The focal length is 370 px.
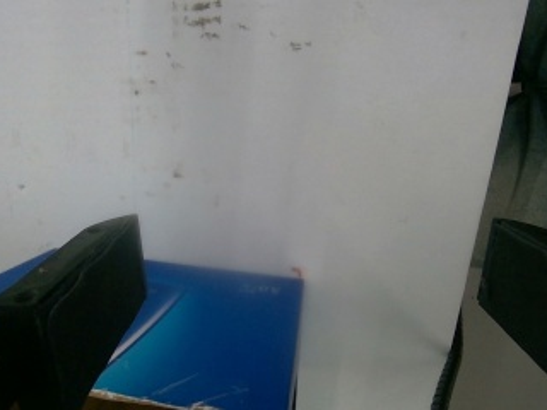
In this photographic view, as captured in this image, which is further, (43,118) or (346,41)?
(43,118)

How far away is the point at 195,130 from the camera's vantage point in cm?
31.3

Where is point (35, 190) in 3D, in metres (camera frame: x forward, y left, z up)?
(0.346, 0.224, 0.014)

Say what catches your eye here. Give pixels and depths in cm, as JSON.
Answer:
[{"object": "blue box", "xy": [202, 333], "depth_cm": 24.7}]

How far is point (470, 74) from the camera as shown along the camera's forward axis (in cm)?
27.7

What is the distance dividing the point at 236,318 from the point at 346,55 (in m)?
0.213

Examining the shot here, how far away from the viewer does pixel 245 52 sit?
0.959 feet

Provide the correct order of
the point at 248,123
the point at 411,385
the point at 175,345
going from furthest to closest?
the point at 411,385
the point at 248,123
the point at 175,345

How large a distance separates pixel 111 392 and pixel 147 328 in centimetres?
5.5

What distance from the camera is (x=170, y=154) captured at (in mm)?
321

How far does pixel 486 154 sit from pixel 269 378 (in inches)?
9.15

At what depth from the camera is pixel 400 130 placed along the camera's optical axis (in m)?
0.293

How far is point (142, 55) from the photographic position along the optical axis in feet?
0.994

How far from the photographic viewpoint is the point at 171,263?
1.136ft

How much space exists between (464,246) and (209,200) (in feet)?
0.723

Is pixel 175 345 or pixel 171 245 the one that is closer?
pixel 175 345

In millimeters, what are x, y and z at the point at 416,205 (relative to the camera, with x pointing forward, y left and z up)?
(306, -118, -1)

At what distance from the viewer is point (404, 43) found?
277mm
